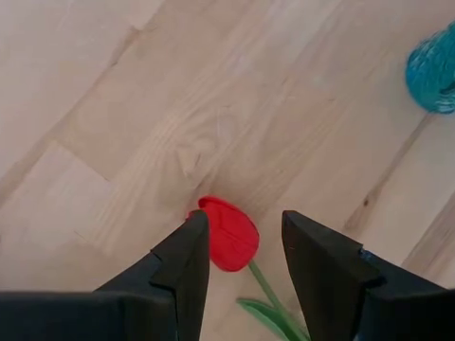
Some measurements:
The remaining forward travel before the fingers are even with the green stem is 78 mm.
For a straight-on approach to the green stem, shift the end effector 19 mm right and 82 mm down.
